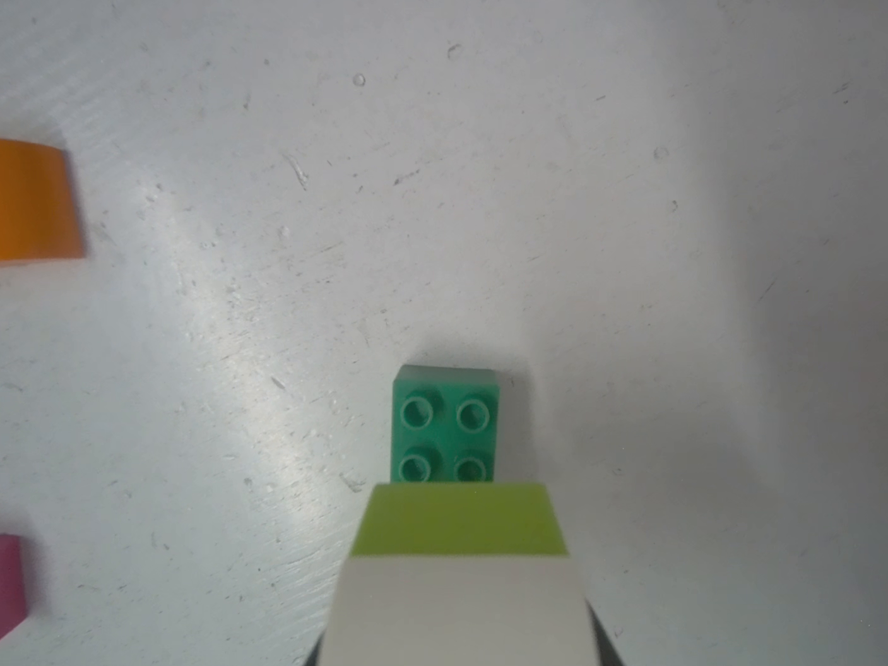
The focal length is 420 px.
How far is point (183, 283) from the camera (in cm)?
13.7
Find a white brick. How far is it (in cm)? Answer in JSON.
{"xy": [461, 619], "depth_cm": 5.7}
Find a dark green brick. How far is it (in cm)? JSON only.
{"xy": [444, 426], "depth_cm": 12.6}
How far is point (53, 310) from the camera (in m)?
0.139
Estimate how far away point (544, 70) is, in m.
0.128
